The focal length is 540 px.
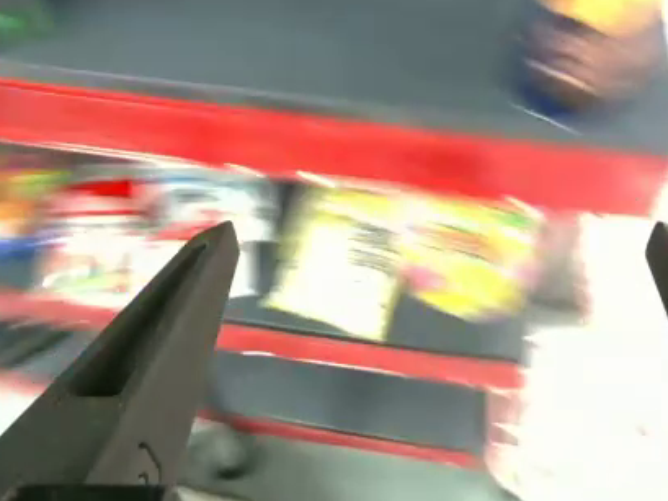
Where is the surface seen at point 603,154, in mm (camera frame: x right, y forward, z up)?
(149, 281, 54)

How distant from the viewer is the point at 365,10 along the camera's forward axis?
337mm

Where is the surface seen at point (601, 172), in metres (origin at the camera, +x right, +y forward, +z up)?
(0.152, 0.288, 0.045)

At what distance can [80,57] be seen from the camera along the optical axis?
1.076ft

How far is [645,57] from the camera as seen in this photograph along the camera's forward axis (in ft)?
0.979

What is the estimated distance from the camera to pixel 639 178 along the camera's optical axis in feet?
0.940

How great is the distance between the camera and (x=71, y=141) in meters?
0.344

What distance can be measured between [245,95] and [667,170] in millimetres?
241

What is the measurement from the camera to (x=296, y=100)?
0.989 feet

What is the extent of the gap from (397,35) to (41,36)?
21.2cm

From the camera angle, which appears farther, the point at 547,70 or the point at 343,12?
the point at 343,12

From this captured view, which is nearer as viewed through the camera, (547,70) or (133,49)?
(547,70)

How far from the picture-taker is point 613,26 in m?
0.232

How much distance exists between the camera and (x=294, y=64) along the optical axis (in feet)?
1.035

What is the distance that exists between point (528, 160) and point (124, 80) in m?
0.233

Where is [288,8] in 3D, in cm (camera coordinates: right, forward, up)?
(-2.8, 34.1, 15.1)

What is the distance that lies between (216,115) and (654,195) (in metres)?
0.257

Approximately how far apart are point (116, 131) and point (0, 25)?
97mm

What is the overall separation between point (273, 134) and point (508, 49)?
0.149m

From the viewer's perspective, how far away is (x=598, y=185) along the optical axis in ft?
0.963
